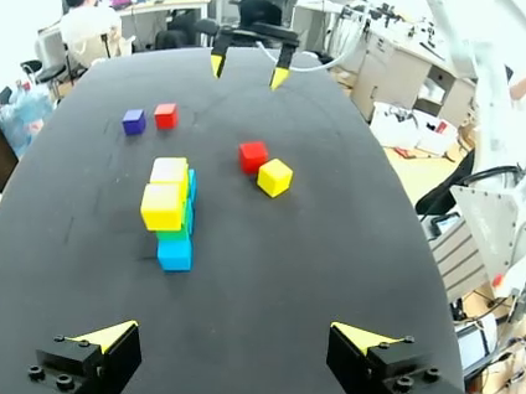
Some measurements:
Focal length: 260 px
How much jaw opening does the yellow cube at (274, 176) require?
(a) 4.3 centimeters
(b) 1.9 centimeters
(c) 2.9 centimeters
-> (a)
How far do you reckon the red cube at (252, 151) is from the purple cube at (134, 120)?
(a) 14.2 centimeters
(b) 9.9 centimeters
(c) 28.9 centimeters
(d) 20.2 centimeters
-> (d)
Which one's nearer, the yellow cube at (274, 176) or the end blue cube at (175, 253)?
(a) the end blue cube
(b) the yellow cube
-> (a)
